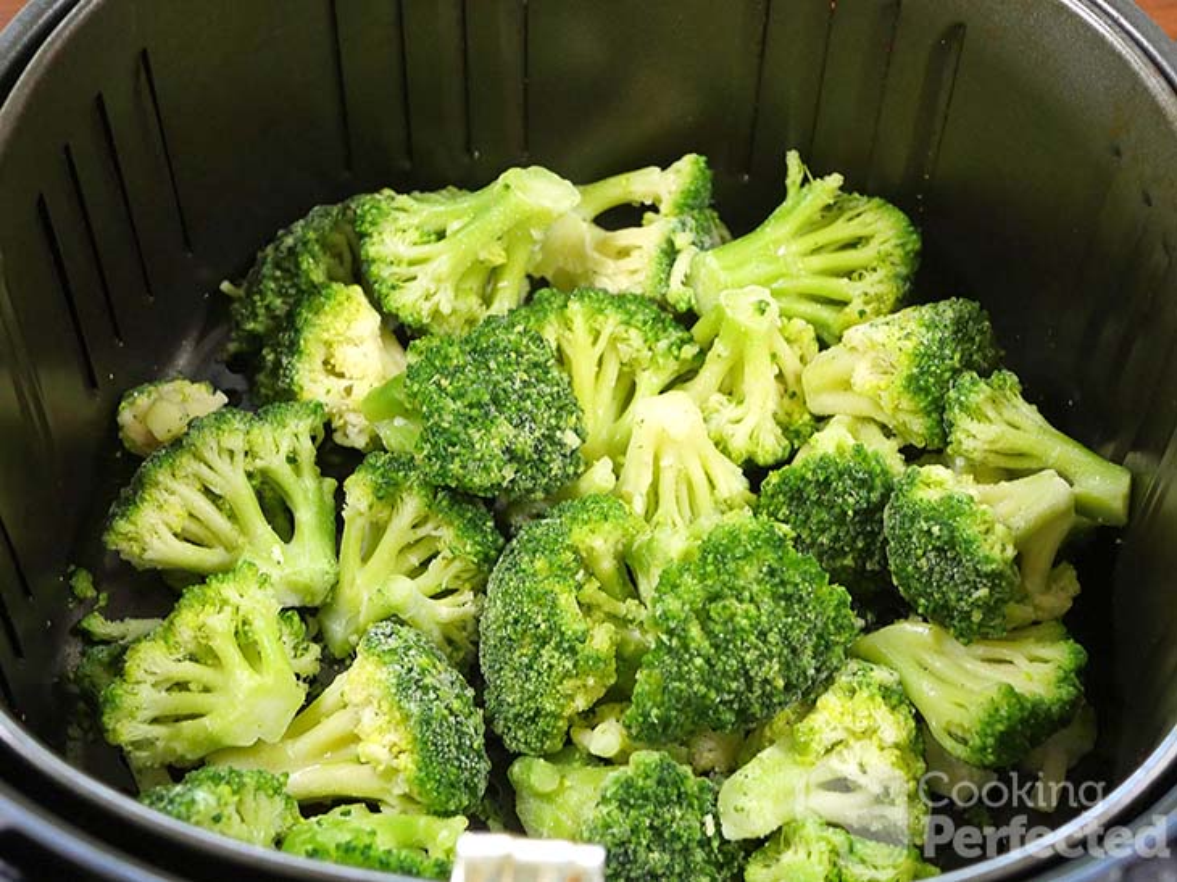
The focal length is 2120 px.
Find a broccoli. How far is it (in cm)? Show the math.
Location: (382, 731)
Edge pixels: (212, 760), (479, 715)
Apparent size = √((479 − 212)² + (760 − 715)²) = 271 px
Real size ≈ 5.4 cm
Distance from the camera = focal length × real size ÷ apparent size = 2120 × 5.4 ÷ 271 = 42.2 cm
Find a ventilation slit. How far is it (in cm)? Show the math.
Location: (165, 149)
Edge pixels: (142, 50), (189, 253)
Apparent size = √((189 − 142)² + (253 − 50)²) = 208 px
Real size ≈ 4.6 cm
Distance from the camera = focal length × real size ÷ apparent size = 2120 × 4.6 ÷ 208 = 46.9 cm
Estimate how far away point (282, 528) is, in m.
0.464
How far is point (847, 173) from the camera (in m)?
0.509
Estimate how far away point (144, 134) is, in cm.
47.1
